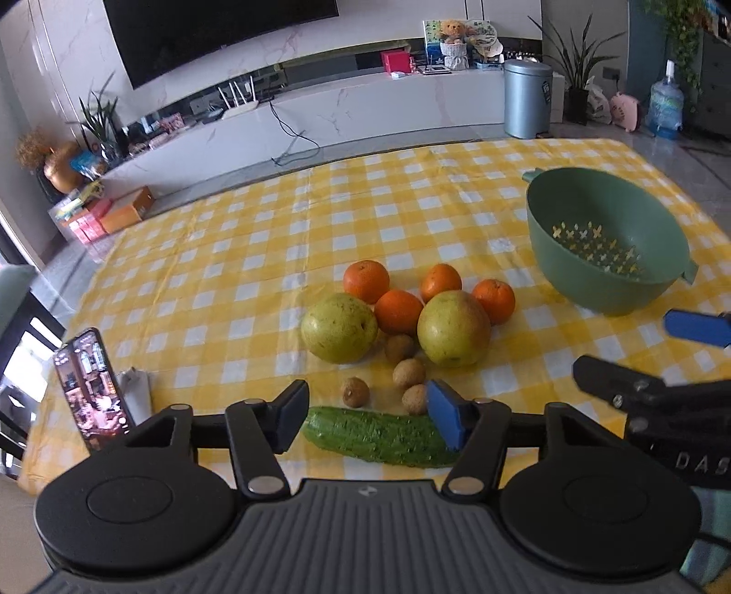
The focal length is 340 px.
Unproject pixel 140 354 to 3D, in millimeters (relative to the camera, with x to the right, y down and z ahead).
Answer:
(-292, 64, 368)

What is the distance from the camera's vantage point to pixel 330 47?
145.8cm

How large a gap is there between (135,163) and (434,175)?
75.14 inches

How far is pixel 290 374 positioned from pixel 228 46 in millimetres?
1925

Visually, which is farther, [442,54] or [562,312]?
[442,54]

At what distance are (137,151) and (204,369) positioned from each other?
2.01 meters

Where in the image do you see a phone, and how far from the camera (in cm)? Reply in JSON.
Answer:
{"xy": [94, 389], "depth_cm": 24.5}

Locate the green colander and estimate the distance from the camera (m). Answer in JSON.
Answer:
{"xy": [574, 279], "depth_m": 0.268}

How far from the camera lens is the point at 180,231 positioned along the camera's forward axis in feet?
1.80

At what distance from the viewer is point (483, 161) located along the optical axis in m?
0.53

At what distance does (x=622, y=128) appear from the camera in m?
1.54

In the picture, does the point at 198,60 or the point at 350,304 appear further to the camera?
the point at 198,60

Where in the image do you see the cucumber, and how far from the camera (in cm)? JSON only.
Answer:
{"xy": [382, 437], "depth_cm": 22.9}

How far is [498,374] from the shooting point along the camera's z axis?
0.923ft

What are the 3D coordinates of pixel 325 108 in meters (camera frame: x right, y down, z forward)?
(-0.206, -0.999, 1.518)

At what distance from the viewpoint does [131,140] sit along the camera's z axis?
166.9 cm

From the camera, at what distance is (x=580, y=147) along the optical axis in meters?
0.54

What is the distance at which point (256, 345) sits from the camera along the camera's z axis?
34.8 centimetres

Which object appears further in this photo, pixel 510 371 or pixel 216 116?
pixel 216 116

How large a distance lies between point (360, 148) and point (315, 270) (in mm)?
1393
